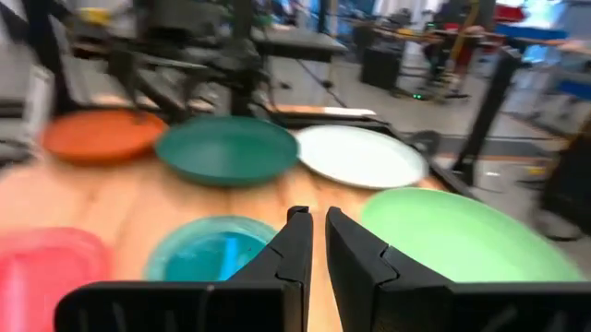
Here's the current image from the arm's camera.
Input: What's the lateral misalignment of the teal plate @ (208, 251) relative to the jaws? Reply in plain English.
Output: Approximately 4.4 inches left.
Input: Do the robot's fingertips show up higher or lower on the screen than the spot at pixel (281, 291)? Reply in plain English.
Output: In the camera image, the robot's fingertips appear higher than the spot at pixel (281, 291).
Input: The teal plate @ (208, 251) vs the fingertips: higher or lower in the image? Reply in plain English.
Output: The teal plate @ (208, 251) is lower in the image.
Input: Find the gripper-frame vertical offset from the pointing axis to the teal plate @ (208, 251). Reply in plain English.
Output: It's 6.3 inches down.
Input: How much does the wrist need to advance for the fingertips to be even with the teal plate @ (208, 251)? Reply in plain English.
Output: 7.8 inches.
